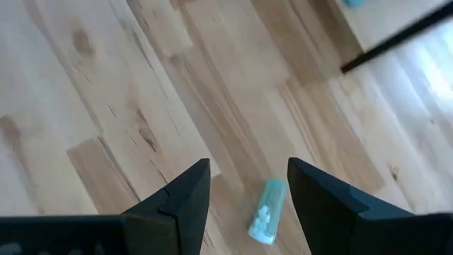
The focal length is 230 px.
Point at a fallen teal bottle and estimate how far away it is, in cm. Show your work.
Pixel: (267, 219)
Opposite edges: (260, 242), (275, 180)
Apparent size = sqrt((275 - 260)**2 + (242 - 180)**2) = 64 px
Actual size ~ 6.8 cm
Depth = focal length * actual size / apparent size = 230 * 6.8 / 64 = 24.4 cm
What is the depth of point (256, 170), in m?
0.263
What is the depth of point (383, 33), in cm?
30.0
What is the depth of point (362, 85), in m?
0.289
